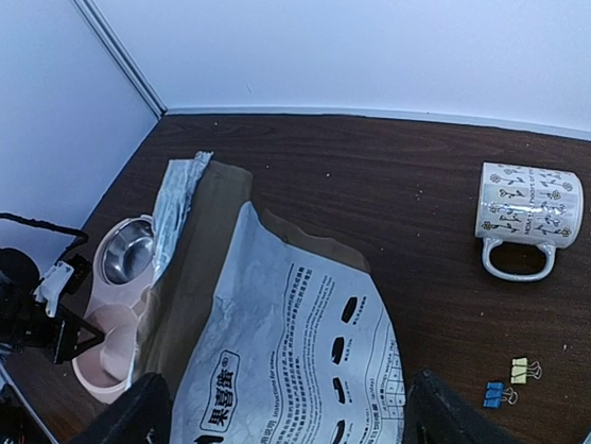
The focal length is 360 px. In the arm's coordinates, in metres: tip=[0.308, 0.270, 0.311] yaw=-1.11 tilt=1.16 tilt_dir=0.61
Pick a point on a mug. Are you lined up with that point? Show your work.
Mug: pixel (528, 205)
Where the gripper would land if lowered straight down: (363, 427)
Offset right in the image ≈ 0.194 m
Offset up in the image ≈ 0.179 m
Image right, in the arm's axes = (cos(yaw), sin(yaw)) = (cos(-1.11), sin(-1.11)) = (0.445, -0.896)
Image up, in the arm's axes = (-sin(yaw), cos(yaw)) = (0.896, 0.445)
Move = offset right × image right + offset up × image up = 0.194 × (0.445, -0.896) + 0.179 × (0.896, 0.445) = (0.247, -0.094) m
New position = tip + move = (0.308, 0.270) + (0.247, -0.094) = (0.555, 0.176) m
Distance to move = √(0.247² + (-0.094)²) = 0.264 m
Lined up (within 0.02 m)? 0.264 ≥ 0.02, so no
